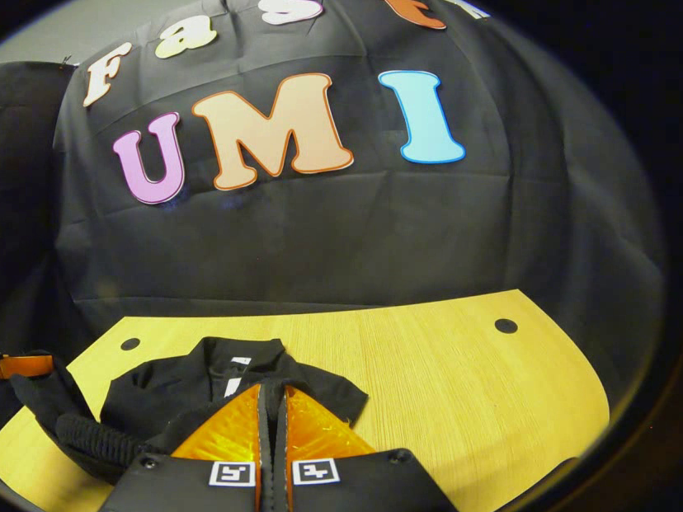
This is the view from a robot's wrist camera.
the garment at 236,383 camera distance ... 14 inches.
the point at 252,406 depth from viewpoint ... 4 inches.
depth at the point at 82,387 ... 11 inches.
lens-to-point at 301,192 distance ... 26 inches.
the point at 214,260 camera distance ... 28 inches.
camera range to the point at 57,198 ... 24 inches.
the point at 168,180 camera depth ... 25 inches.
